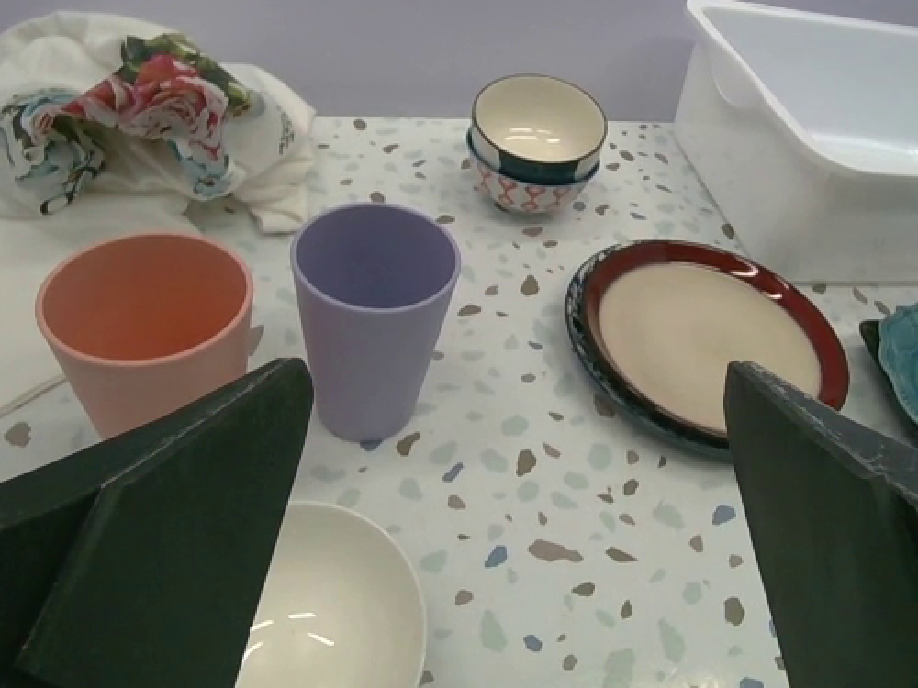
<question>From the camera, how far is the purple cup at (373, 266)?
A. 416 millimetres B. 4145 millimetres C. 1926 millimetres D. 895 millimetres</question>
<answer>A</answer>
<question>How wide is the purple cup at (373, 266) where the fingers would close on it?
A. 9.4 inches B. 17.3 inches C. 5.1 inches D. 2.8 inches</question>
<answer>D</answer>
